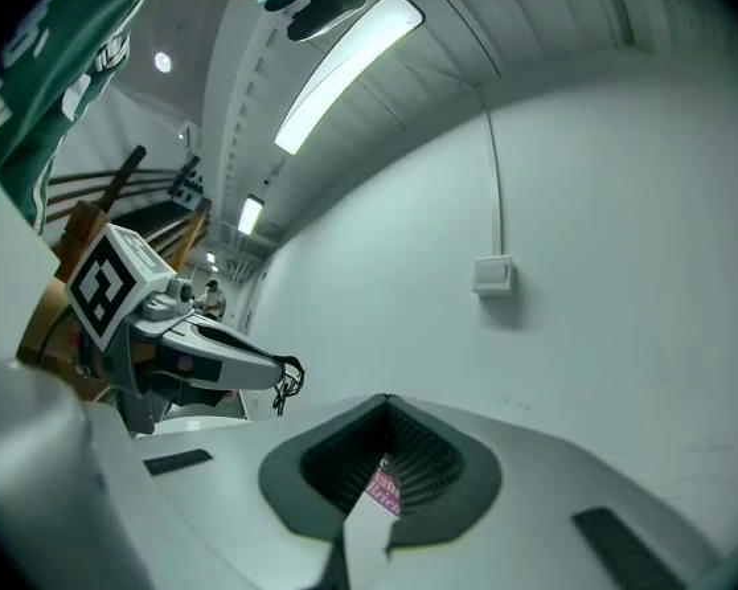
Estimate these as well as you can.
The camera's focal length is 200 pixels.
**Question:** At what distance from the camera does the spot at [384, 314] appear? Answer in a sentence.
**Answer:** It's 66.8 cm away.

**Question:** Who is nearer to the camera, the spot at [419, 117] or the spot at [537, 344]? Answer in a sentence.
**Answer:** That would be the spot at [537, 344].

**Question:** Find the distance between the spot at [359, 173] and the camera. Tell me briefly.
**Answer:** 142.1 cm, roughly.

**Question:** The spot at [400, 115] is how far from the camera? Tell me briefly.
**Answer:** Around 106.9 cm.

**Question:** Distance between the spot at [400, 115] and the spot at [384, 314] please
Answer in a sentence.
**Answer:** The distance is about 133.7 cm.

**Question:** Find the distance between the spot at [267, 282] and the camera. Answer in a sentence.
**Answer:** That's 268.9 cm.

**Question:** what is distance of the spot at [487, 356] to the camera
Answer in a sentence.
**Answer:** It's about 37.1 cm away.

